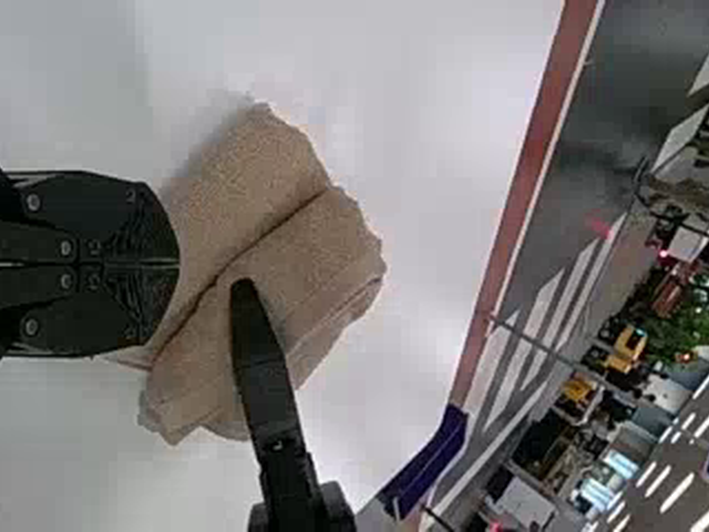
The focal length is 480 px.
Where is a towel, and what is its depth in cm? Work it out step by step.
Position in the image: (258, 187)
Edge pixels: (146, 379), (329, 180)
Apparent size = sqrt((329 - 146)^2 + (379 - 180)^2) = 270 px
Physical size: about 16.6 cm
Depth = focal length * physical size / apparent size = 480 * 16.6 / 270 = 29.5 cm
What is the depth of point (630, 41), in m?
3.210
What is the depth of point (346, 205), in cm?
29.6
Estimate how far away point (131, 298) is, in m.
0.163
